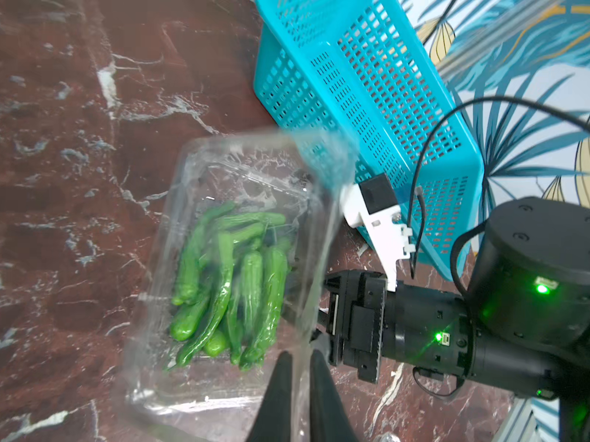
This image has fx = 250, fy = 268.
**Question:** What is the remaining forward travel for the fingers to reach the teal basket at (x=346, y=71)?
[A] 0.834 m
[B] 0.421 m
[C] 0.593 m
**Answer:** B

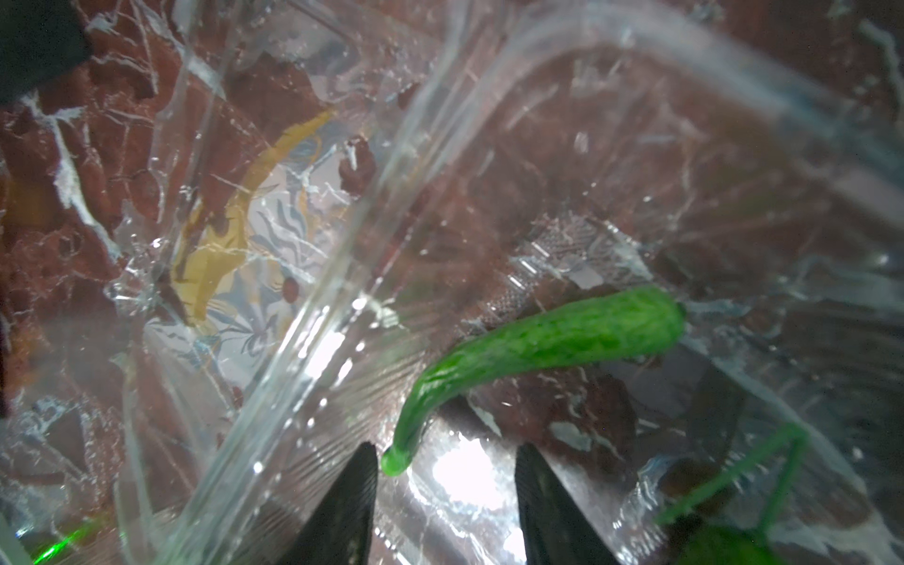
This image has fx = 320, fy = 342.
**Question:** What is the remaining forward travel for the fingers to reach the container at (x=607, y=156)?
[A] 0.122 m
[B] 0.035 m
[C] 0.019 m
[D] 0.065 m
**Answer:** B

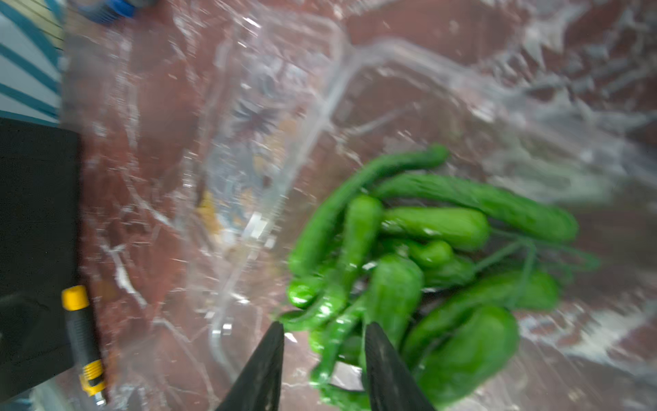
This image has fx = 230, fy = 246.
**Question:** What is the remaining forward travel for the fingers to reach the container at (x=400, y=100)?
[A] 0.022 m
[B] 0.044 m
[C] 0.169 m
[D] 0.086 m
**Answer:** D

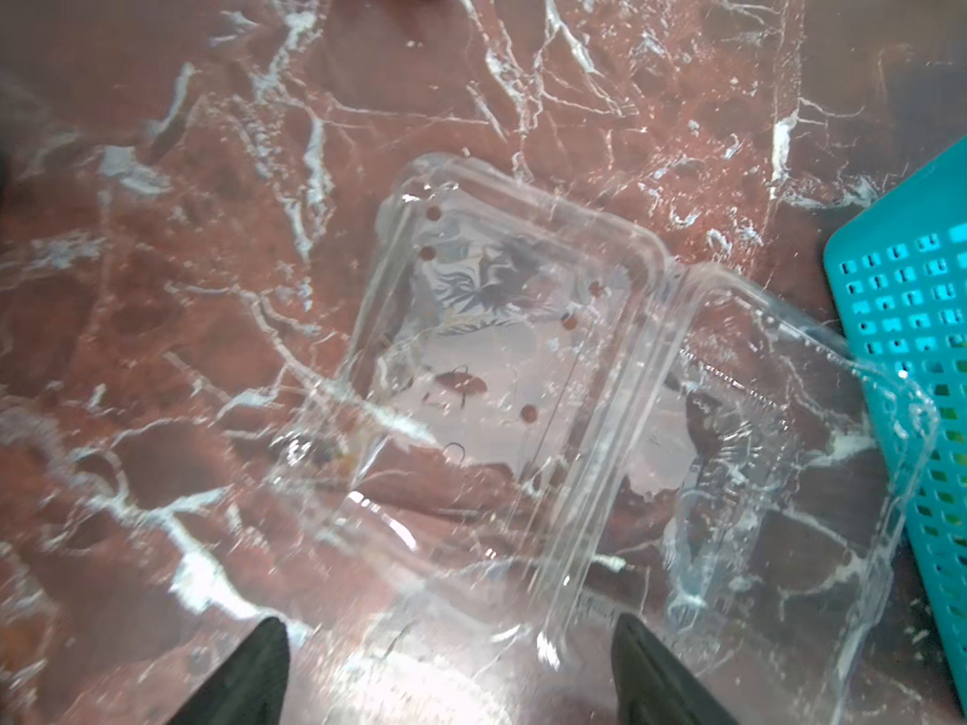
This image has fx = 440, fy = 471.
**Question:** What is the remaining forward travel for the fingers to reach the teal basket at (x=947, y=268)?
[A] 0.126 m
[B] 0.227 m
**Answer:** A

